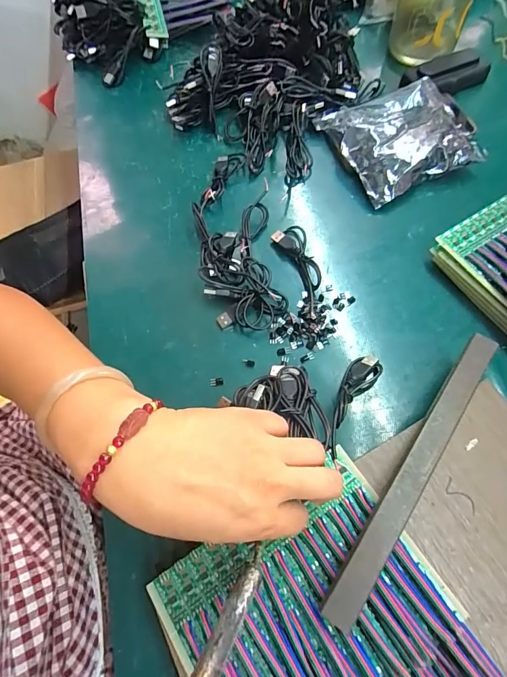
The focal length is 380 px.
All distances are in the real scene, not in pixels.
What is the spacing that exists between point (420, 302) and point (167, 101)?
394mm

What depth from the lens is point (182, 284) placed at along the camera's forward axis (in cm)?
39.1

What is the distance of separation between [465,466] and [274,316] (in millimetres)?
200

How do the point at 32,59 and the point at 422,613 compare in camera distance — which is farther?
the point at 32,59

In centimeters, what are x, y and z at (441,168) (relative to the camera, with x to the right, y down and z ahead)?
(20.7, -18.7, 41.9)

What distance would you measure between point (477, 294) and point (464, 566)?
0.753ft

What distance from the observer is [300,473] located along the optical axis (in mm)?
227

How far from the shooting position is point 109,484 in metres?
0.196

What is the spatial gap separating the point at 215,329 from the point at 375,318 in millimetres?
156

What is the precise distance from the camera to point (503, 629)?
24.2 centimetres

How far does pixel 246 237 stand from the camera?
1.318 ft

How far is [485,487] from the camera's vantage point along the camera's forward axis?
0.907 ft

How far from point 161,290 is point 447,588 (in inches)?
13.29

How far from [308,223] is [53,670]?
1.449 feet

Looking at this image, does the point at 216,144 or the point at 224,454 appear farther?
the point at 216,144

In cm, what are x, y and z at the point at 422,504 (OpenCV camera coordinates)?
(12.2, 11.9, 27.4)

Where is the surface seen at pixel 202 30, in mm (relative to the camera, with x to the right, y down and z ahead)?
(-72, -433, 537)

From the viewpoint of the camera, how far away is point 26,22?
3.560 ft

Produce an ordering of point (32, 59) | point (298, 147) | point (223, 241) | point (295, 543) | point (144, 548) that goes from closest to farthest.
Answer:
point (295, 543)
point (144, 548)
point (223, 241)
point (298, 147)
point (32, 59)

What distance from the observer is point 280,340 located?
1.193ft

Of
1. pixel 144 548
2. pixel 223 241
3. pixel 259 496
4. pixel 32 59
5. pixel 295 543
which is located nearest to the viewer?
pixel 259 496

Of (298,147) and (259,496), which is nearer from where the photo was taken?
(259,496)

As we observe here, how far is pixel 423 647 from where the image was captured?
23.3 cm
